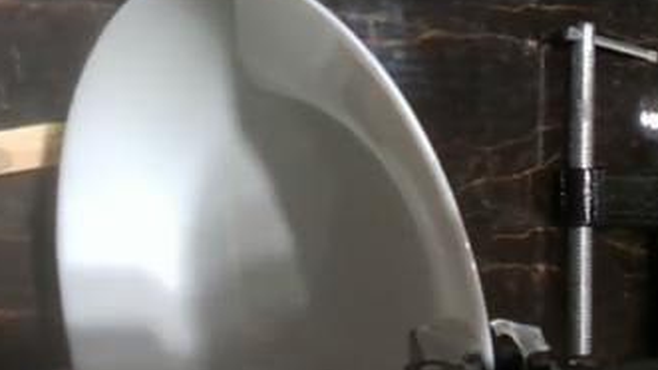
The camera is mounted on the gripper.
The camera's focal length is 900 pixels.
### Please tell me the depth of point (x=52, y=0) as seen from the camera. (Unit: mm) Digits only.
434

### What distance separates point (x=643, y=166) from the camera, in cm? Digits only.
64.6

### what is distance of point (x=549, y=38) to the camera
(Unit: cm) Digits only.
60.2

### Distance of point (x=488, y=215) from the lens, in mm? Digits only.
572

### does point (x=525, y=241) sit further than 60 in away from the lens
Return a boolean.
false

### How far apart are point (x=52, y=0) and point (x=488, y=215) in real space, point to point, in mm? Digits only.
294

